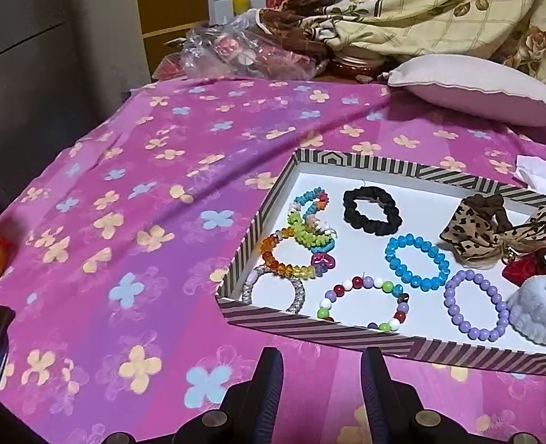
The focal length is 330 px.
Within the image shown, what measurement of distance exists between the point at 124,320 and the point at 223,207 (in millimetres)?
171

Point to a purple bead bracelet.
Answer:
(478, 304)

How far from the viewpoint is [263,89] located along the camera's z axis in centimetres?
71.2

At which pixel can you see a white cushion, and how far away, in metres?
[483, 89], 0.438 metres

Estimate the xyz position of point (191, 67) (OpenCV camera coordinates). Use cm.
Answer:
(-23.1, -42.2, 80.6)

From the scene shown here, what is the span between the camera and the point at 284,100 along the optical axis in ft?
2.075

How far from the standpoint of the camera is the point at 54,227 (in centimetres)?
41.1

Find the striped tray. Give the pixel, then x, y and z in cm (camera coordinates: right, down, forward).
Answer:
(270,316), at (-0.2, 6.7, 22.8)

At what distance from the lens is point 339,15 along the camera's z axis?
82.1cm

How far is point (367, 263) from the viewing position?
292mm

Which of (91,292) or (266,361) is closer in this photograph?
(266,361)

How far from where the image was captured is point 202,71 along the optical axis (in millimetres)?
812

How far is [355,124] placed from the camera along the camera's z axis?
1.734 ft

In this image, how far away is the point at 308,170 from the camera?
1.337 feet

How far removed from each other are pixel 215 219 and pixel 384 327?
21.9cm

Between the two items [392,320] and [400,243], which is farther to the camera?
[400,243]

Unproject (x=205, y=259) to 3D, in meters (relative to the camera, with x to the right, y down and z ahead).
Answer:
(-0.068, 0.036, 0.321)

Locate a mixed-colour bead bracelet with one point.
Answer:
(363, 304)

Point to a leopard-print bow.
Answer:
(478, 230)

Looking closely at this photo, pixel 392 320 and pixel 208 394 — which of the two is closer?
pixel 208 394

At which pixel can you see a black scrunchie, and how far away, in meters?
(371, 211), 0.346 meters

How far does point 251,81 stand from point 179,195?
0.503 m

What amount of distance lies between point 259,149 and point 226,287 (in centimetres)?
23.8
